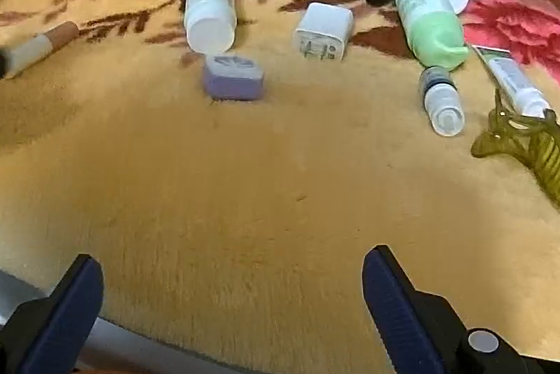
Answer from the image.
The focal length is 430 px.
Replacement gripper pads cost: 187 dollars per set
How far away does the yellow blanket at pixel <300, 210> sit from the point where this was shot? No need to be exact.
About 18 cm
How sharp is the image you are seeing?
Somewhat soft, with little fine detail
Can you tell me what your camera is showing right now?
Two dark gripper fingers are in front of a tan, patterned fuzzy blanket with several small household items scattered across its far side.
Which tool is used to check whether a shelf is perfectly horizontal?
A spirit level
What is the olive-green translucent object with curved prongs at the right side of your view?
It looks like a plastic hair claw clip.
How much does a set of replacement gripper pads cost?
187 dollars
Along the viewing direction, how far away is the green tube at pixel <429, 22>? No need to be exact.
About 29 cm
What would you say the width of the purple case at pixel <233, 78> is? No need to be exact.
About 3 cm
